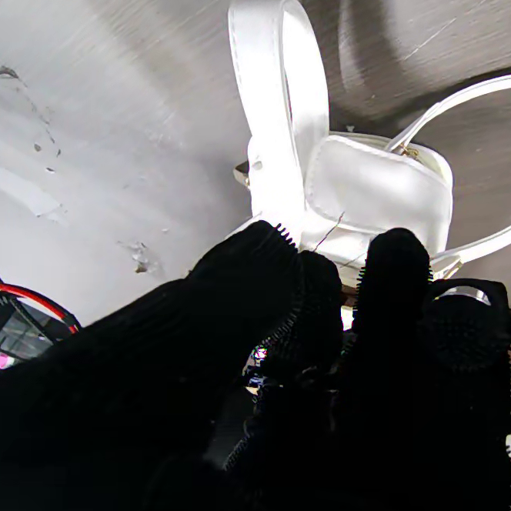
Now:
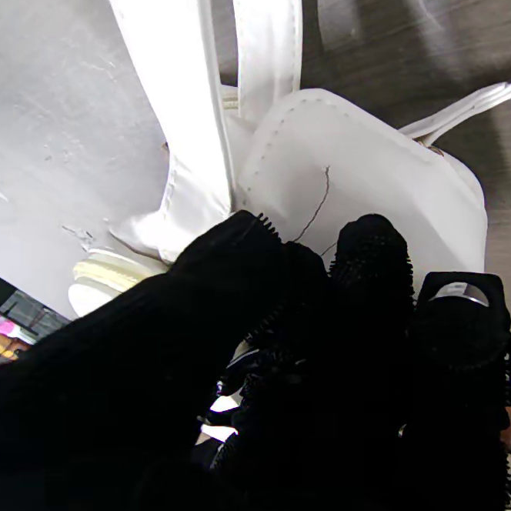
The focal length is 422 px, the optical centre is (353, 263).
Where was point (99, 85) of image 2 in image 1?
[191, 132]
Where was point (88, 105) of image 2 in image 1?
[177, 146]
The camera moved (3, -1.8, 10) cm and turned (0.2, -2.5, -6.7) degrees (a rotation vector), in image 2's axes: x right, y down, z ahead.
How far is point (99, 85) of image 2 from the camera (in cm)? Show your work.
In image 1: (191, 132)
Lens distortion: small
Without the rotation = (191, 132) rotated by (-0.2, 2.5, 6.7) degrees = (228, 119)
Disparity in x = 228 − 99 = 129 px
Pixels from centre = 228 − 353 = -125 px
Depth = (focal length × move right − pixels from centre × move ahead) / disparity = (422 × 3 − (-125) × 10) / 129 = (1266 − (-1250)) / 129 = 2516 / 129 = 19.5 cm
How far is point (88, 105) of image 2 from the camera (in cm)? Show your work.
In image 1: (177, 146)
Lens distortion: small
Without the rotation = (177, 146) rotated by (-0.2, 2.5, 6.7) degrees = (213, 131)
Disparity in x = 213 − 88 = 125 px
Pixels from centre = 213 − 353 = -140 px
Depth = (focal length × move right − pixels from centre × move ahead) / disparity = (422 × 3 − (-140) × 10) / 125 = (1266 − (-1400)) / 125 = 2666 / 125 = 21.3 cm
